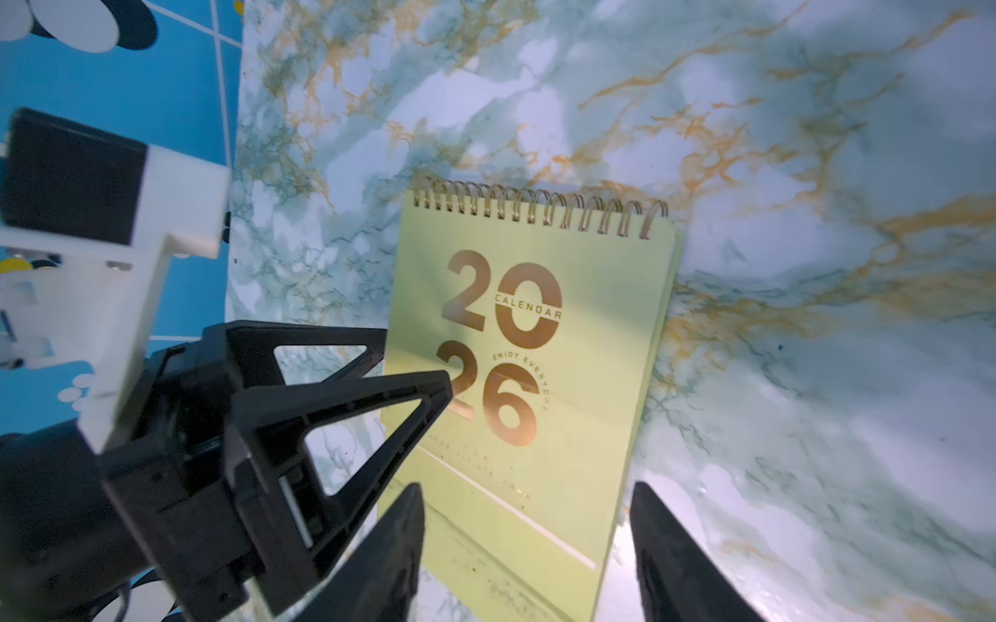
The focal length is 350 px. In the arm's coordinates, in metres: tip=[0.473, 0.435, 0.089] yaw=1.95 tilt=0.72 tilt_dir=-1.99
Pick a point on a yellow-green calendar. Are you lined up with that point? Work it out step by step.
Yellow-green calendar: at (534, 279)
Spot straight below the gripper: (603, 429)
Error right in the picture ≈ -0.033 m
Error up in the picture ≈ 0.065 m
Picture right, in the arm's axes = (cos(yaw), sin(yaw)) = (cos(1.95), sin(1.95)) = (-0.370, 0.929)
Picture up, in the arm's axes = (-sin(yaw), cos(yaw)) = (-0.929, -0.370)
Move = error right · picture right + error up · picture up = -0.033 · (-0.370, 0.929) + 0.065 · (-0.929, -0.370) = (-0.048, -0.055) m
New position = tip + move = (0.473, 0.435) + (-0.048, -0.055) = (0.425, 0.380) m
Distance to move = √((-0.048)² + (-0.055)²) = 0.073 m
Lined up (within 0.02 m)? 0.073 ≥ 0.02, so no
